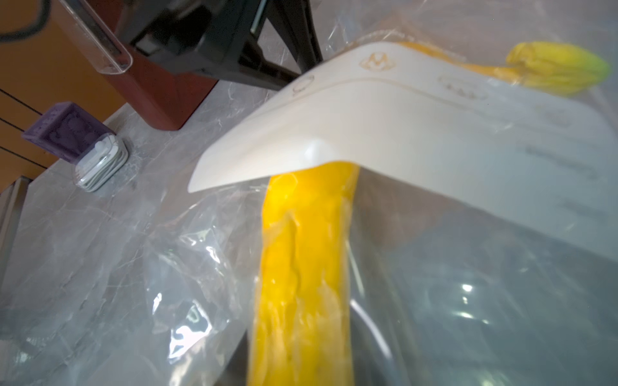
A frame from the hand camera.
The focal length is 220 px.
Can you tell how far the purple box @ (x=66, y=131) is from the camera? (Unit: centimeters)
Estimated at 26.4 cm.
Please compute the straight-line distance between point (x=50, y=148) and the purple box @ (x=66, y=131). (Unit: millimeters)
I get 29 mm.
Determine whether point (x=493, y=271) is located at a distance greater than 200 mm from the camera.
No
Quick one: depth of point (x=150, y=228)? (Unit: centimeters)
About 18.8 cm from the camera.
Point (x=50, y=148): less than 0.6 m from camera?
Yes
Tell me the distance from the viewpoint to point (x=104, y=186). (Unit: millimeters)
It's roughly 251 mm from the lens.
